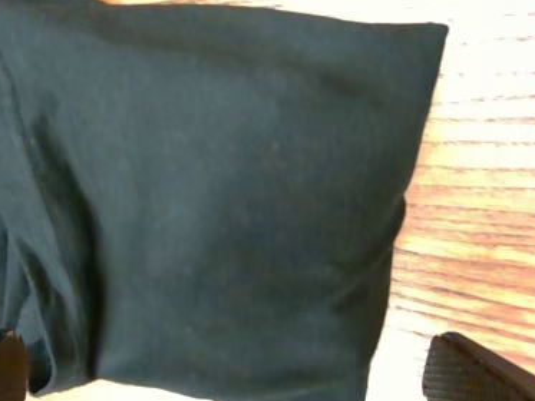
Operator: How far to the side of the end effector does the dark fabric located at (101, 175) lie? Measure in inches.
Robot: Relative to the jaws, the side-to-side position of the dark fabric located at (101, 175) is 2.2 in left.
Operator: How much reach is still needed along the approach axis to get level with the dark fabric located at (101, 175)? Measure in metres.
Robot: Counting only the direction the gripper points, the dark fabric located at (101, 175) is ahead of the jaw tips by 0.115 m.
